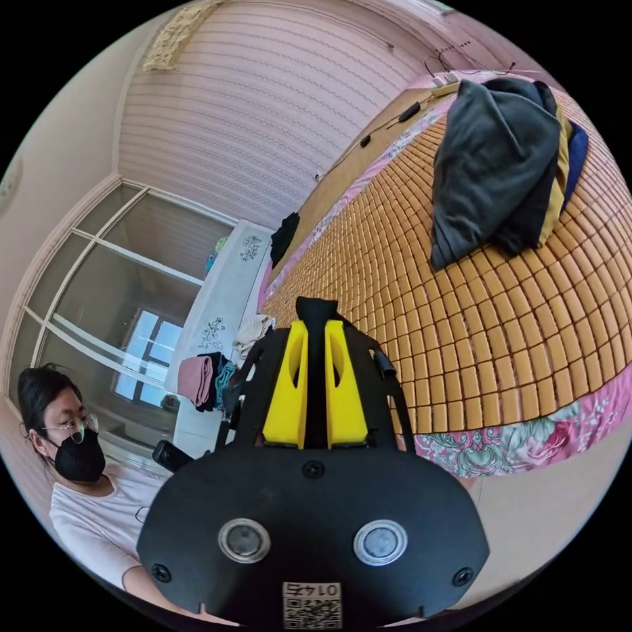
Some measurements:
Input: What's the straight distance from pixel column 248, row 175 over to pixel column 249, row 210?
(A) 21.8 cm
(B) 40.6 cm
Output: B
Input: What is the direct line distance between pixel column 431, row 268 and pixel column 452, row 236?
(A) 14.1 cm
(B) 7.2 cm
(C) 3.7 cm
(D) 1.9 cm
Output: B
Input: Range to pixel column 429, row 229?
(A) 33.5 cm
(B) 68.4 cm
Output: A
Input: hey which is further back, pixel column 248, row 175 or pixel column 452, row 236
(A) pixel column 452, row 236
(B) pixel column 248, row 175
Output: B
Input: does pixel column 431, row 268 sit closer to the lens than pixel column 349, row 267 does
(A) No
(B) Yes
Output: B
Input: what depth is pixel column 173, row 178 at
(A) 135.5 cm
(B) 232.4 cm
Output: A
